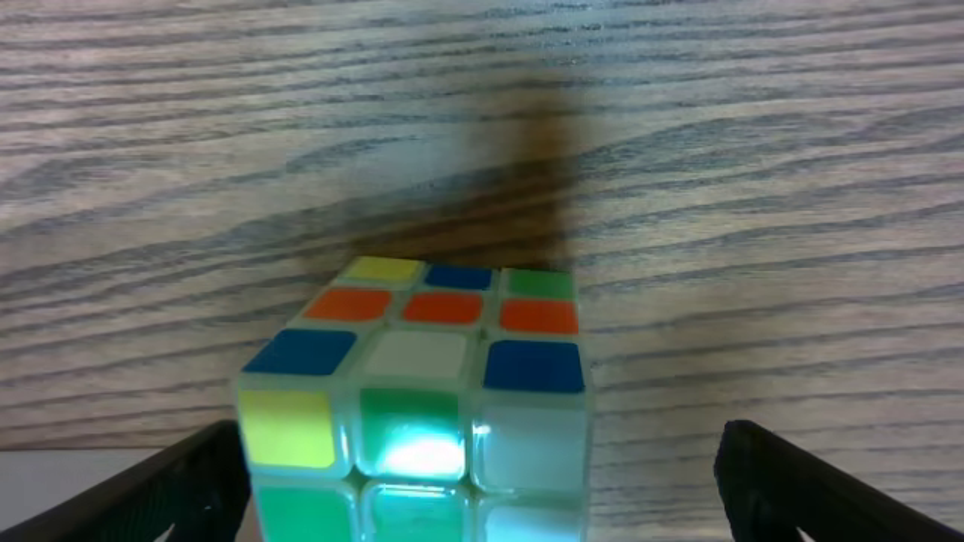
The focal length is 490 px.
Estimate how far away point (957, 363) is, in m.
0.128
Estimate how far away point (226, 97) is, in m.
0.116
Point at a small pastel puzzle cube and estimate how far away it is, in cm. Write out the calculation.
Location: (416, 389)
Edges: (237, 399), (591, 399)
Span in the image = 591 - 237 = 354 px
True span: about 5.5 cm
Depth = focal length * true span / span in the image = 490 * 5.5 / 354 = 7.6 cm
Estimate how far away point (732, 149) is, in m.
0.114
